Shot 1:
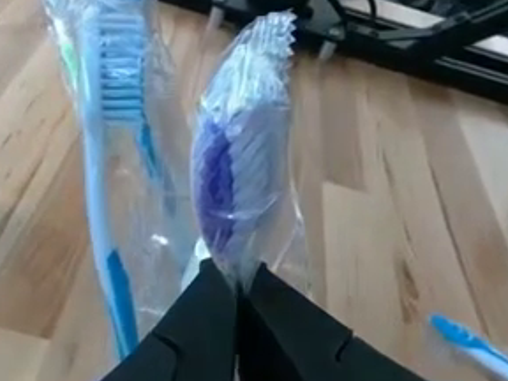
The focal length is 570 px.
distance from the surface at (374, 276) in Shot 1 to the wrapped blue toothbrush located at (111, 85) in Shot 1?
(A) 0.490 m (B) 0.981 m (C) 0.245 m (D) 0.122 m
C
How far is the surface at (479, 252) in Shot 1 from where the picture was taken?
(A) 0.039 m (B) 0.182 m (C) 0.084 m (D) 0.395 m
D
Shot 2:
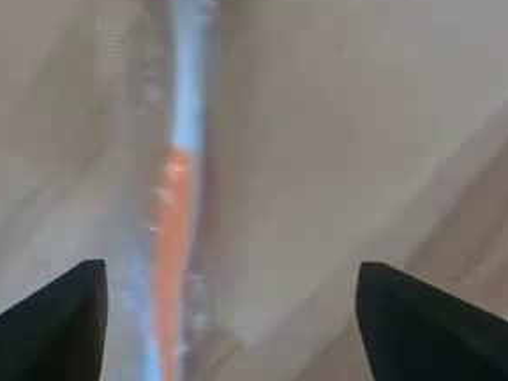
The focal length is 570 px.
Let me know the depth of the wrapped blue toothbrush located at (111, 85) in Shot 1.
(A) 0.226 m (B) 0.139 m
B
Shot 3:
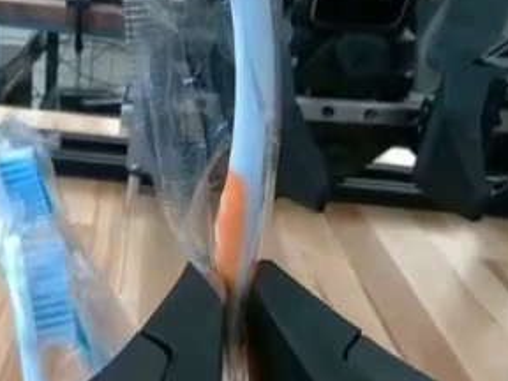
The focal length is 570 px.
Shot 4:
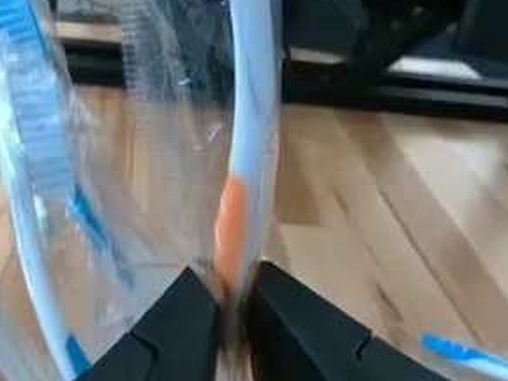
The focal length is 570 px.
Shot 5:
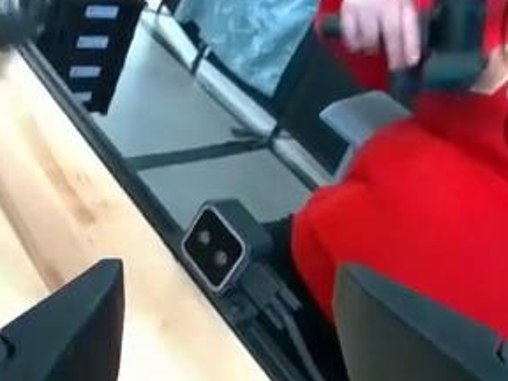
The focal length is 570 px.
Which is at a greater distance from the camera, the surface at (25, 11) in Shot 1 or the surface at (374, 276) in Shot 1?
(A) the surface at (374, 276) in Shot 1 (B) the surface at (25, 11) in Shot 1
B
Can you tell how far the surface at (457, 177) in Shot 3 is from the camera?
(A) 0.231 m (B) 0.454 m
A
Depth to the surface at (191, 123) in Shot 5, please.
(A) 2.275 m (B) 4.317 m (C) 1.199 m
A
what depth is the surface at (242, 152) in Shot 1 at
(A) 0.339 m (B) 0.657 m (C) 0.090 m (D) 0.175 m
C
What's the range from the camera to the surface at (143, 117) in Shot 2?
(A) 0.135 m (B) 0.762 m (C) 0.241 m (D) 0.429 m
A
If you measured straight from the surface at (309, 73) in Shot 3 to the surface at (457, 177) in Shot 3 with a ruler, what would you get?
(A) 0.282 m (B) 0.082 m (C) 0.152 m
B
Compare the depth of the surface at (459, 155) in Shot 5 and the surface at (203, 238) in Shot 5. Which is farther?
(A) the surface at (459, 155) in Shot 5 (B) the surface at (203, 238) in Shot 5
A
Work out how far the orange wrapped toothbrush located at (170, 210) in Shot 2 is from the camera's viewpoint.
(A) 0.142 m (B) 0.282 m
A
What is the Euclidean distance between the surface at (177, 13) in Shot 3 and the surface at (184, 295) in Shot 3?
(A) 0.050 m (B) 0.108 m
A
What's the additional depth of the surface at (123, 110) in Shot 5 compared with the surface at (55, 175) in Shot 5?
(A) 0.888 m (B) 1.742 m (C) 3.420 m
B
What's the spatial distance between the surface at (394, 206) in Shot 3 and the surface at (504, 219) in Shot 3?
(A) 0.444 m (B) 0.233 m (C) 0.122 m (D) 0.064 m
C
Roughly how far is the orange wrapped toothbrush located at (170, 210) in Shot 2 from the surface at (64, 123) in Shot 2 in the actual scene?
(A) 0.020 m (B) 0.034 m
B
